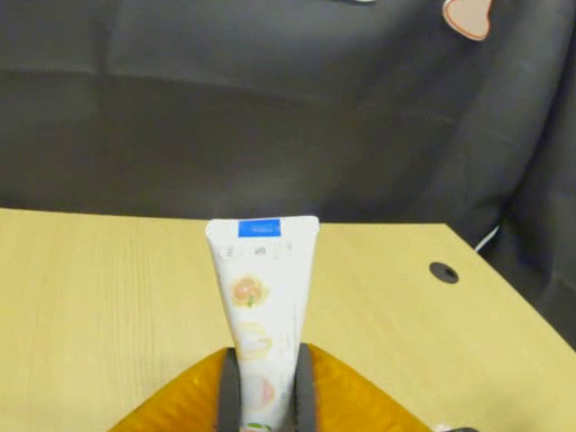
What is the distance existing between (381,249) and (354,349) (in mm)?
248

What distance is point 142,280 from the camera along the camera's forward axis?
390 millimetres

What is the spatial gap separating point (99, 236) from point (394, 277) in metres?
0.433

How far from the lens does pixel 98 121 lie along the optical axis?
0.491 meters

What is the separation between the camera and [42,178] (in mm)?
493

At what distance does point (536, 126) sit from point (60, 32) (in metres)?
1.033

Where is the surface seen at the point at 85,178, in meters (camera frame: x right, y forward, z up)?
(-0.340, 0.526, 0.068)

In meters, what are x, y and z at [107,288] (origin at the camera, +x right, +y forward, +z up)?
(-0.202, 0.358, -0.096)

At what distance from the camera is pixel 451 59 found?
1.941 feet

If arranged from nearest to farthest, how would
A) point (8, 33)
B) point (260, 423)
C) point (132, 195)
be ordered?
point (260, 423)
point (8, 33)
point (132, 195)

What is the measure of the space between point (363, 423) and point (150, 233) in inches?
17.58

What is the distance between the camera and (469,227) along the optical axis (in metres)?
0.845

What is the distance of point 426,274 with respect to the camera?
0.550 m

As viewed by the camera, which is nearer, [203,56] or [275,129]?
[203,56]

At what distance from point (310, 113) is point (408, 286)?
368 millimetres

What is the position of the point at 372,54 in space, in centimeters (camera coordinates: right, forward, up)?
(15.5, 55.8, 32.2)

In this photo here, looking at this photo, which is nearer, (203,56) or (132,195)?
(203,56)

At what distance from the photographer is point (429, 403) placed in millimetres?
319

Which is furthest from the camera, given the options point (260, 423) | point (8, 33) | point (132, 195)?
point (132, 195)

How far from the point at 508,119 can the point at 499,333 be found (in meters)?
0.553

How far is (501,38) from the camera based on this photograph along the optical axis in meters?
0.579

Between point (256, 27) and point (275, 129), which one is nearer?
point (256, 27)

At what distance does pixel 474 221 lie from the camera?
0.837 metres
